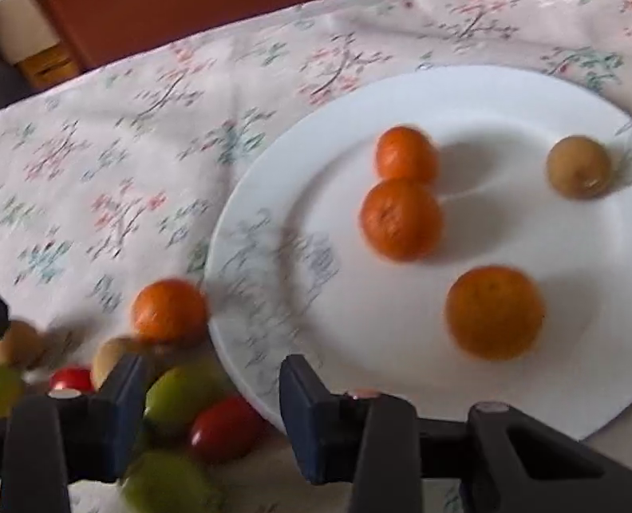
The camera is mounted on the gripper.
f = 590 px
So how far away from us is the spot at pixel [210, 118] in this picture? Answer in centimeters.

35.4

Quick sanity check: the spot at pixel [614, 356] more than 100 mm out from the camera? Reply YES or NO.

YES.

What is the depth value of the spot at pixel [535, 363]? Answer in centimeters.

20.1

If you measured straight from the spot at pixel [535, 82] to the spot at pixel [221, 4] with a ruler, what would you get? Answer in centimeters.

22.1

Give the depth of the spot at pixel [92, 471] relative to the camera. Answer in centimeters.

9.2

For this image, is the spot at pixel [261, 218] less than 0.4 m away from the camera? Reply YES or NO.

YES.

